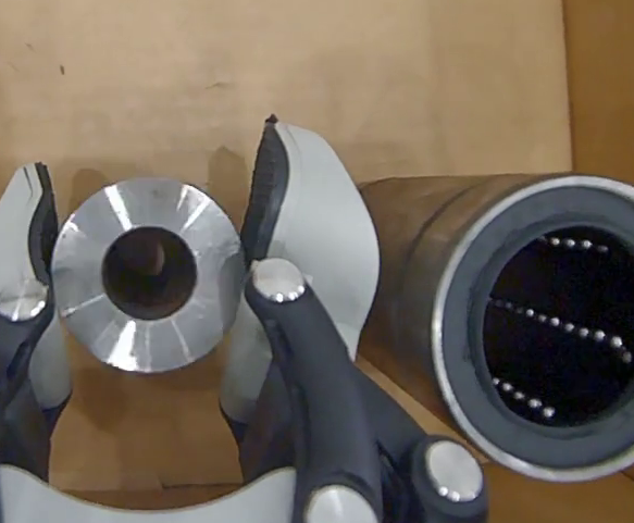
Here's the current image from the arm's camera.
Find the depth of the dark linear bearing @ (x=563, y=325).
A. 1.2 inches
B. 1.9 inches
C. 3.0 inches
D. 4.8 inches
D
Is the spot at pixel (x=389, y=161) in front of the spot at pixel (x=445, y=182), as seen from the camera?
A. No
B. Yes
A
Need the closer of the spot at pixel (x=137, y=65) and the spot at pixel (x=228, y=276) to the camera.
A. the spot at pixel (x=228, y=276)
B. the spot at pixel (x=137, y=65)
A
